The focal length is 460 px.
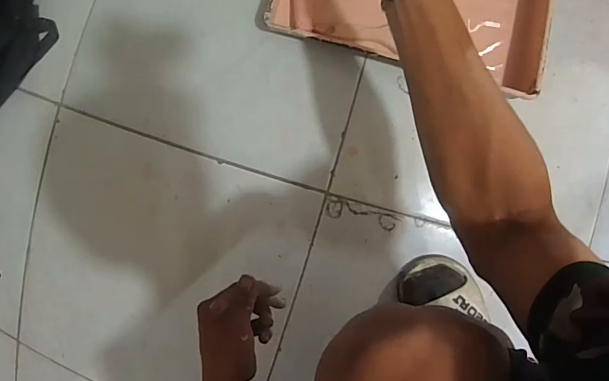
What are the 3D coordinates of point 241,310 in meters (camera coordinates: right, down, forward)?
(-0.059, 0.115, 0.424)

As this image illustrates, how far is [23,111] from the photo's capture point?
602 millimetres

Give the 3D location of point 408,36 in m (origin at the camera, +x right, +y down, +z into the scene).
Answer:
(0.080, -0.115, 0.330)

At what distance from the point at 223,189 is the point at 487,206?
0.366m

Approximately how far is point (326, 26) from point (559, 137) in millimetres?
363

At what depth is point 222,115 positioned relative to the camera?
1.952 ft

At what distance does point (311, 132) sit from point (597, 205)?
44.0 cm

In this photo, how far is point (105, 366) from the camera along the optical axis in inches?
24.62

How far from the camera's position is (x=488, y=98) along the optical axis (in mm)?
309

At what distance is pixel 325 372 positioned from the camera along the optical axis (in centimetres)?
26.5

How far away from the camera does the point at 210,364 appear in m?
0.419

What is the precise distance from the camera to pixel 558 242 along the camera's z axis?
258 mm

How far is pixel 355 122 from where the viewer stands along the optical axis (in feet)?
1.925

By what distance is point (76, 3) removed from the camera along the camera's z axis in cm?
58.5

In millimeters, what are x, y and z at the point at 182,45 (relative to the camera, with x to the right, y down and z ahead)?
(-168, -193, 590)

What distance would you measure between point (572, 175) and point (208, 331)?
0.524m

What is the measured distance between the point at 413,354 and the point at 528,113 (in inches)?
18.07
